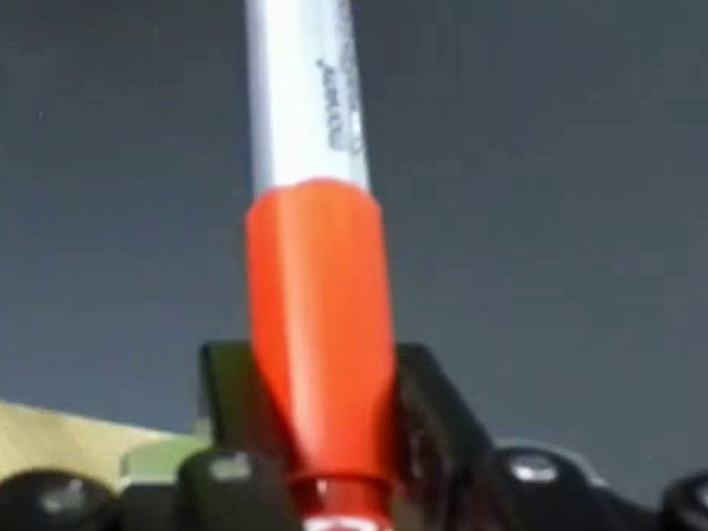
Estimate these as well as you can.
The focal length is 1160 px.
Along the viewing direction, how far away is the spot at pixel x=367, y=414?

15.6 cm

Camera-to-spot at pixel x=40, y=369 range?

44.1 cm

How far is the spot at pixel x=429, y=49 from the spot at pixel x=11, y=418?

105.2 cm

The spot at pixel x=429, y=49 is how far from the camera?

42.5 cm

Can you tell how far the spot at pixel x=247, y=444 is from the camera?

13.6 cm

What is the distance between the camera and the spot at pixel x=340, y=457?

15.2 cm

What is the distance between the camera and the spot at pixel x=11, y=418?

134.7 cm

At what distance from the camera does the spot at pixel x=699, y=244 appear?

53.0 cm

